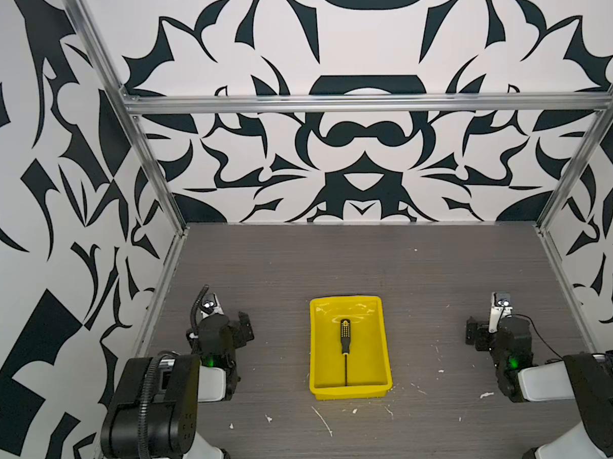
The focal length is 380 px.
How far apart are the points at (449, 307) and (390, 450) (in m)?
0.403
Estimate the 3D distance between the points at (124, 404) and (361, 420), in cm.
51.7
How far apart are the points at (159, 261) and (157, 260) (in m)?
0.016
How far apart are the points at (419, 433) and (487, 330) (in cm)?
27.3
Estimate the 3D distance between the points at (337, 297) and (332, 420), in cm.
29.1
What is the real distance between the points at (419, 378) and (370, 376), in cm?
11.6
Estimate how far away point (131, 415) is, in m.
0.460
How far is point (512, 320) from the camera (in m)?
0.769
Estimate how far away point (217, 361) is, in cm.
74.8
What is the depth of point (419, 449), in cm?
81.3
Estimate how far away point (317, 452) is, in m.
0.811
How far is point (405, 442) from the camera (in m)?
0.822
